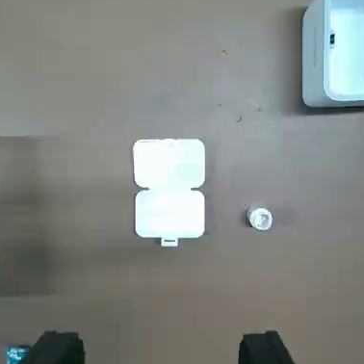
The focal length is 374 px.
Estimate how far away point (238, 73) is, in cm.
56.6
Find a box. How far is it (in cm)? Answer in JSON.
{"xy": [170, 190], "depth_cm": 59.1}
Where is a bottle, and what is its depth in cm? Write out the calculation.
Location: (260, 217)
Edges: (246, 218), (273, 218)
Apparent size = 273 − 246 = 27 px
True size ≈ 3.9 cm
Depth = focal length × true size / apparent size = 374 × 3.9 / 27 = 54.0 cm
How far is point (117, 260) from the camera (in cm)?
63.1
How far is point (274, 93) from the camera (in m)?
0.57
